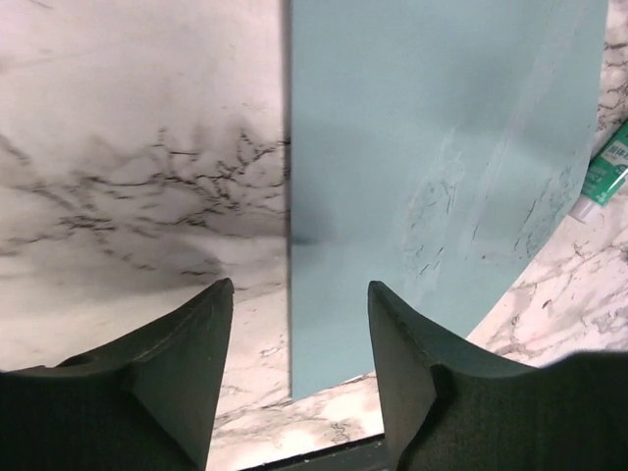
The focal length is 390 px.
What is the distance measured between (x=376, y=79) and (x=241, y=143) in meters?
0.05

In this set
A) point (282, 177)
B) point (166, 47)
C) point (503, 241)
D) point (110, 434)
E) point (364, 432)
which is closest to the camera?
point (110, 434)

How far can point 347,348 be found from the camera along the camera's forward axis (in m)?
0.22

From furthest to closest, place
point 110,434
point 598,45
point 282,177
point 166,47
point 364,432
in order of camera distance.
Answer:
point 364,432 → point 598,45 → point 282,177 → point 166,47 → point 110,434

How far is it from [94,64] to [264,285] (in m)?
0.10

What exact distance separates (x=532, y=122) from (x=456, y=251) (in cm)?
7.5

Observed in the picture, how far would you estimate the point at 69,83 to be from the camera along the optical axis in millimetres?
99

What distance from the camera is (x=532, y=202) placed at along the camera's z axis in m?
0.22

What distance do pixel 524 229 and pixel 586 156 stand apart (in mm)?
52

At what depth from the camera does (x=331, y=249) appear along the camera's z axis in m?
0.17

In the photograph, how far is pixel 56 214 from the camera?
0.12 meters

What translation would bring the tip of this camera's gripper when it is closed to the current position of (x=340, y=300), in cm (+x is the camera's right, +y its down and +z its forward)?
(1.9, 1.2, 4.7)

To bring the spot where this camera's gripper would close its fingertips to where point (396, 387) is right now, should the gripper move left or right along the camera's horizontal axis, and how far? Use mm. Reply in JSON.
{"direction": "right", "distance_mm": 27}

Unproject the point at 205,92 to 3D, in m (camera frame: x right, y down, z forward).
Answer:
(-0.033, -0.044, 0.114)

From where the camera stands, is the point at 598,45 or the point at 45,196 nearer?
the point at 45,196

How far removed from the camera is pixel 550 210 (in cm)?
23.4

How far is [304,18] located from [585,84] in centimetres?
15.0

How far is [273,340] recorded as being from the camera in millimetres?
192

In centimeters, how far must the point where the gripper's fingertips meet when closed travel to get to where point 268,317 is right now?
4.0

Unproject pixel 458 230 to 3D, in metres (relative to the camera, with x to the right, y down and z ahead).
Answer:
(0.076, -0.005, 0.205)

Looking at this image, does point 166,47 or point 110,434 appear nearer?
point 110,434

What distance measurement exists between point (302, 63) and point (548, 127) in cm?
13.7

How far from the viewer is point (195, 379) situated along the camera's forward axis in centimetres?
10.1

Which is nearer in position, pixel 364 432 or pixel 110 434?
pixel 110 434

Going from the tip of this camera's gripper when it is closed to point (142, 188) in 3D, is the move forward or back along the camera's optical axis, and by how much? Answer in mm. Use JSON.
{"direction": "back", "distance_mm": 27}

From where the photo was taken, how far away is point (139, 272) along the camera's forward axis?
0.456 ft

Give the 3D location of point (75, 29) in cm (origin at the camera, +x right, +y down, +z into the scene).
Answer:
(-6.0, -5.2, 9.4)
